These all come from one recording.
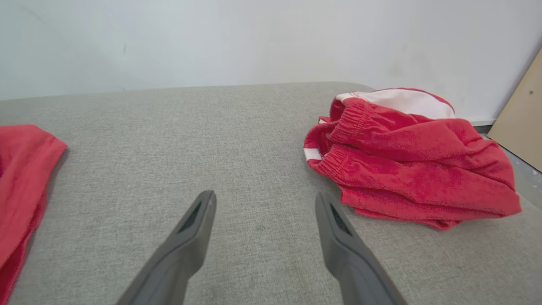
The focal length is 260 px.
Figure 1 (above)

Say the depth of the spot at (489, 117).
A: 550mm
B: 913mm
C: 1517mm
B

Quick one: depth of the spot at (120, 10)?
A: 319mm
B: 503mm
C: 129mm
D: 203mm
B

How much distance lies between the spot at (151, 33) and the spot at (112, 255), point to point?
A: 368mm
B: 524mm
B

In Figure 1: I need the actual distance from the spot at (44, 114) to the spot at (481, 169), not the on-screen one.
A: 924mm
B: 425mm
B

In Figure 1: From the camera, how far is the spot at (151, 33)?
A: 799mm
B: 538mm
B

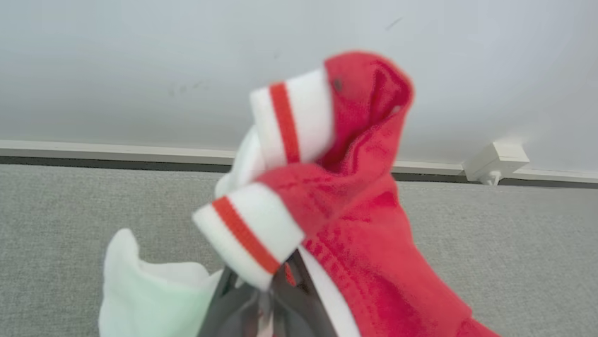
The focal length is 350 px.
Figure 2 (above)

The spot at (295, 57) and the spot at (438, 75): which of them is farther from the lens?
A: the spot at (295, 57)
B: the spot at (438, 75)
B

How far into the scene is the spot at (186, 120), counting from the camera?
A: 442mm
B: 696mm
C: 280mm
A

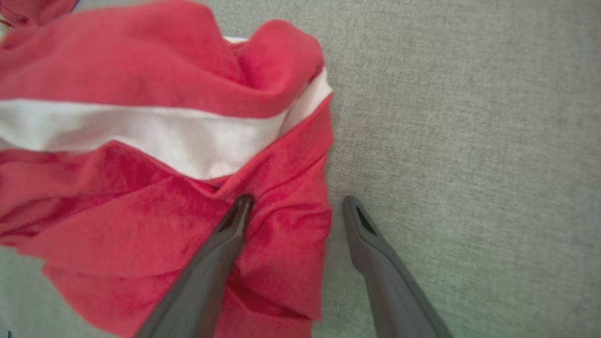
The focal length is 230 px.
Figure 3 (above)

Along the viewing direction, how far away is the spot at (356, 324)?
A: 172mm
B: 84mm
B

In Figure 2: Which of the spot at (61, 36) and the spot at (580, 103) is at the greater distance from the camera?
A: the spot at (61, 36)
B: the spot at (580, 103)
B

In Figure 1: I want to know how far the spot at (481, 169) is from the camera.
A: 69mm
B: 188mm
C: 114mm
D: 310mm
B

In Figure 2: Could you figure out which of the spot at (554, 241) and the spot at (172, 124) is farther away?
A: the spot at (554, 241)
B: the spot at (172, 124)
B

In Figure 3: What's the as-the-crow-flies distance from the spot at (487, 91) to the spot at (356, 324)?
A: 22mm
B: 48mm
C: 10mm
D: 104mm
D

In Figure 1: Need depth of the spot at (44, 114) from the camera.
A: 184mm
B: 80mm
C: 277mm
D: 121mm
C

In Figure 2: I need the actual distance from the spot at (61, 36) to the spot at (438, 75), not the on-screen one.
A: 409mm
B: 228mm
A

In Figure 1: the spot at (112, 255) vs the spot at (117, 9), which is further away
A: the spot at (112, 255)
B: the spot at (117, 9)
B

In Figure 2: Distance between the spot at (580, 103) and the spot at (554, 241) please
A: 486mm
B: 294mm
B

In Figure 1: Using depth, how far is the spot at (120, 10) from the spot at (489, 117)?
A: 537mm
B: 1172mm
B

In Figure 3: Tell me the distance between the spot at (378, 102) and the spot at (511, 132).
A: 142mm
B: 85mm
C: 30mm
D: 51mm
D

